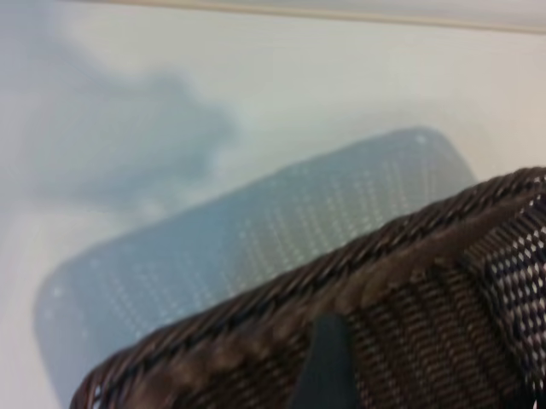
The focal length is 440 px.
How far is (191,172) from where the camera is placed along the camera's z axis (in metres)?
0.224

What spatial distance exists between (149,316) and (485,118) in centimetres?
22.0

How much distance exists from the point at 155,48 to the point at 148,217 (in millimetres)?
88

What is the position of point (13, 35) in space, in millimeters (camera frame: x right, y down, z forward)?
(-129, -77, 216)

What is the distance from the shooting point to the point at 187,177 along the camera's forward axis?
223 mm

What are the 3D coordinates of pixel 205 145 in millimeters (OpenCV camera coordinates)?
(-38, -25, 228)

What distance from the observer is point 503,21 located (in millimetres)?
272

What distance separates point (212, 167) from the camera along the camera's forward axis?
227 millimetres

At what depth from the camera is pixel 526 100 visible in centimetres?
27.7

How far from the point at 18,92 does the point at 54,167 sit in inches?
1.60

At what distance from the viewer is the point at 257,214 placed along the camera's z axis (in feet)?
0.742

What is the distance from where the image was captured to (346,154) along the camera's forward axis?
243mm

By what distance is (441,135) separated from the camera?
25.7 cm

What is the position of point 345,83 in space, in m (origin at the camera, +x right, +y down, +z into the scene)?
(0.038, -0.062, 0.250)

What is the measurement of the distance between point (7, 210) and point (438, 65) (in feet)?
0.801

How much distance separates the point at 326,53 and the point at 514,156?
12.9 centimetres

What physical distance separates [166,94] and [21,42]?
0.236 feet

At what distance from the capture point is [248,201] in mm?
227
